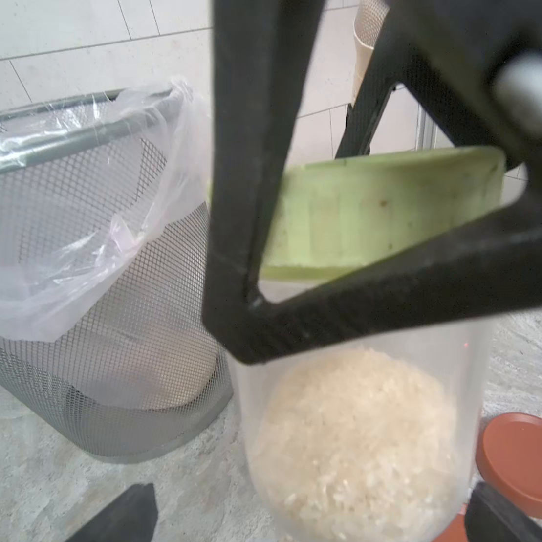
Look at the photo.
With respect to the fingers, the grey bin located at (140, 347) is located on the left.
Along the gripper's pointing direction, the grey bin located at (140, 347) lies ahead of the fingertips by 0.19 metres.
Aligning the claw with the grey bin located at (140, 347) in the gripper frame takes 0.16 metres left and 0.08 metres down.
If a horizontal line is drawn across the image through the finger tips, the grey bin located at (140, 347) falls above it.
